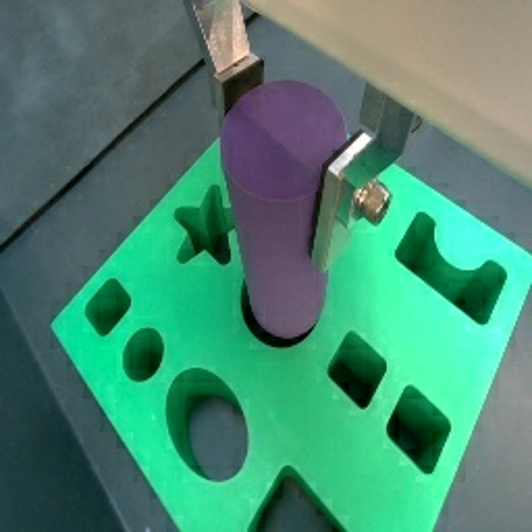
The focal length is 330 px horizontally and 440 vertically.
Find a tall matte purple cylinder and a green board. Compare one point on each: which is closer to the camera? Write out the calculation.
Tall matte purple cylinder: at (277, 140), depth ≈ 12.3 cm
Green board: at (375, 414), depth ≈ 17.8 cm
Compare the depths: 12.3 < 17.8
Closer to the camera: tall matte purple cylinder
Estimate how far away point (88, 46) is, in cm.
32.6
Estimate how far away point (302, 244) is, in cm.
13.1
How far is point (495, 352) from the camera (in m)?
0.19
